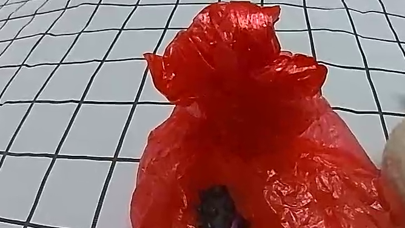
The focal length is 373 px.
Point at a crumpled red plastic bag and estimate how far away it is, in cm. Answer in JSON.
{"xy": [258, 153], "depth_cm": 12.5}
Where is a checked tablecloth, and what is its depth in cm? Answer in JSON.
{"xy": [53, 14], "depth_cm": 31.9}
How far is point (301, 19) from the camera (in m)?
0.292
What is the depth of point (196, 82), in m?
0.110
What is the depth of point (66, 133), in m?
0.211
